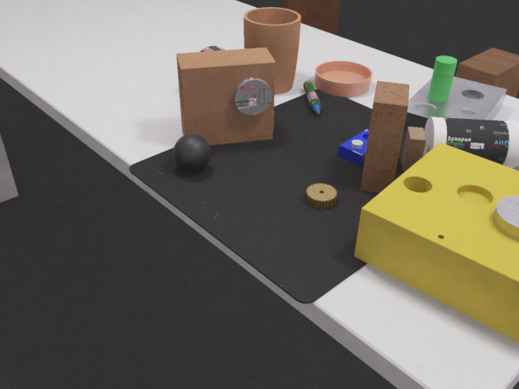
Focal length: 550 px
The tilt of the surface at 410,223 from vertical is 90°.
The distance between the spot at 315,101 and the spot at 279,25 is 12 centimetres.
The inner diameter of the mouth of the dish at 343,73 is 9 centimetres.
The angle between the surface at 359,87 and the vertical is 2°.
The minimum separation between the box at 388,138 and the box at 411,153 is 1 centimetre.
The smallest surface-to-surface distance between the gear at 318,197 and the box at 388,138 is 3 centimetres.
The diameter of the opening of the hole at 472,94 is 3 centimetres.
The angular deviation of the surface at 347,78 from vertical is 90°.
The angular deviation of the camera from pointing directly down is 54°.
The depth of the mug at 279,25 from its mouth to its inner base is 11 centimetres.
